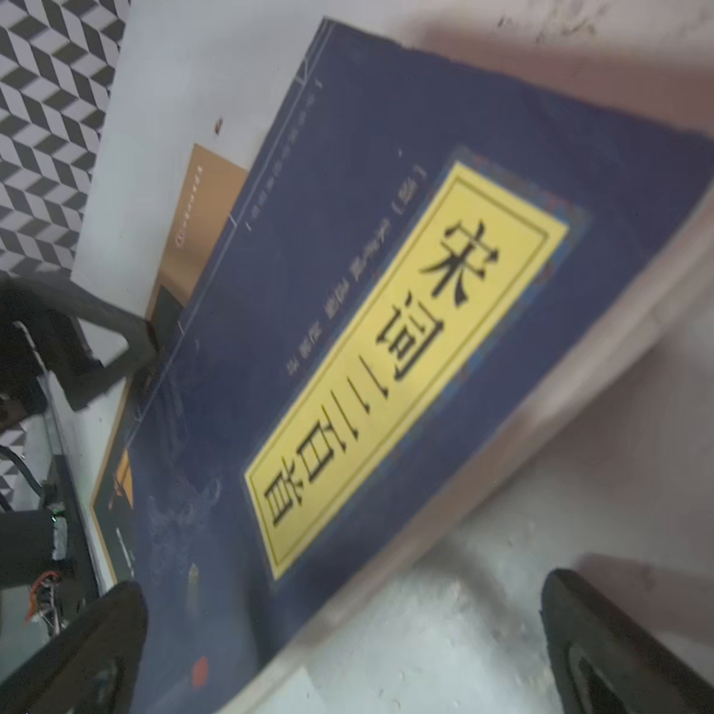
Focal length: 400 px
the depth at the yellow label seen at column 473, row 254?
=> ~7.6 centimetres
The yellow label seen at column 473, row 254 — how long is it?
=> ~9.3 centimetres
